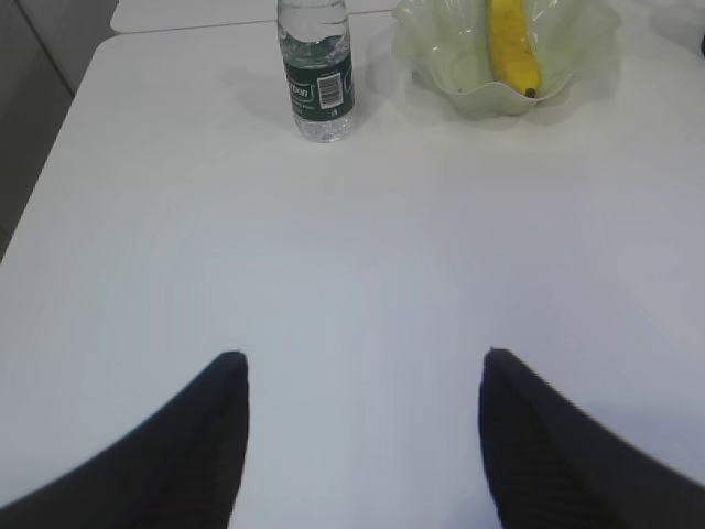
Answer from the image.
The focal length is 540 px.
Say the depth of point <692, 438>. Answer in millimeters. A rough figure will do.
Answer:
Looking through the camera, point <692, 438> is about 327 millimetres away.
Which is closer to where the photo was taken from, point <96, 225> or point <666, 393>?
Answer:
Depth-wise, of point <96, 225> and point <666, 393>, the nearer is point <666, 393>.
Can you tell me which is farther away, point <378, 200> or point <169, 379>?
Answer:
Between point <169, 379> and point <378, 200>, the one that lies farther from the camera is point <378, 200>.
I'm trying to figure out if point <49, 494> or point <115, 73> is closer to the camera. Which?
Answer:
Of point <49, 494> and point <115, 73>, the camera is closer to point <49, 494>.
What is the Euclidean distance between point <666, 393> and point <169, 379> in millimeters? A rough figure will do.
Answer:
Point <666, 393> and point <169, 379> sit about 326 millimetres from each other.
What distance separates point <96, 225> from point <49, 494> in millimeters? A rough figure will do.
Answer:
Straight-line distance, point <96, 225> to point <49, 494>: 441 millimetres.
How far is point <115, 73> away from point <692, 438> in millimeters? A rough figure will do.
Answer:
As the crow flies, point <115, 73> to point <692, 438> is 629 millimetres.
